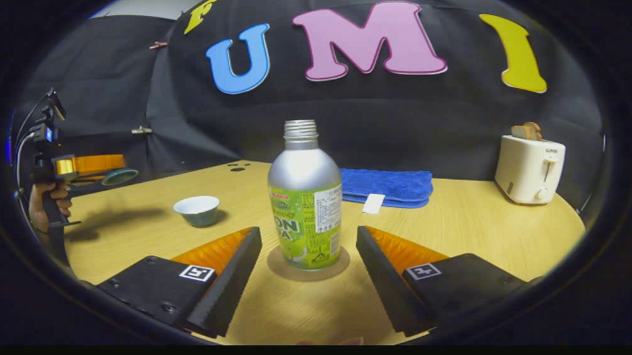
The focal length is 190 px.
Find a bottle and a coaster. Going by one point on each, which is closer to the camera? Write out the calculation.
Bottle: at (304, 196), depth ≈ 14.8 cm
Coaster: at (310, 275), depth ≈ 17.8 cm
Compare the depths: 14.8 < 17.8
Closer to the camera: bottle
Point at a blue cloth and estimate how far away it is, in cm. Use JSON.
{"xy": [387, 186], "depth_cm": 37.2}
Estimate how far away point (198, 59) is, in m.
0.52
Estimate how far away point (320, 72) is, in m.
0.44
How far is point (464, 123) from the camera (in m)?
0.33
